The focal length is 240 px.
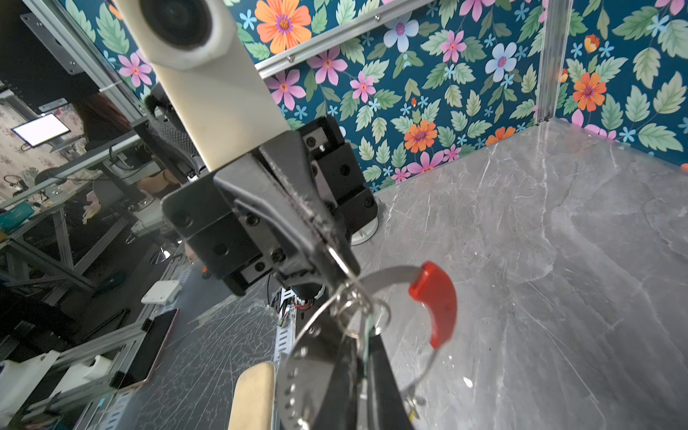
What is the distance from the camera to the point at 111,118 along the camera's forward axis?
656 millimetres

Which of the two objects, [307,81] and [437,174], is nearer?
[307,81]

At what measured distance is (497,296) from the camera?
410 mm

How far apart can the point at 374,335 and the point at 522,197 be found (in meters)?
0.578

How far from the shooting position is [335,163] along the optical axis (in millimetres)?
158

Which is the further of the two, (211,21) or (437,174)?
(437,174)

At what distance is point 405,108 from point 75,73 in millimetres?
833

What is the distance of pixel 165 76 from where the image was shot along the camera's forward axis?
10.4 cm

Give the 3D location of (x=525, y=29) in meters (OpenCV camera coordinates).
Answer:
(0.428, -0.436, 0.630)

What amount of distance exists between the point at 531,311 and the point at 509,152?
1.419 feet

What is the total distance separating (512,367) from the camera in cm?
33.8

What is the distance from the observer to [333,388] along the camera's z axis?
0.066 m

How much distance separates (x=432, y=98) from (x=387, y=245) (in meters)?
0.419

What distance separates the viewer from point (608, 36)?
52.7 cm

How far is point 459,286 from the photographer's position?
1.456 feet

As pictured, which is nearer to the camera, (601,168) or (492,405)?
(492,405)

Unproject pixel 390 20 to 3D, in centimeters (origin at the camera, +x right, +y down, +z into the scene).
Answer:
(6.9, -41.6, 57.5)
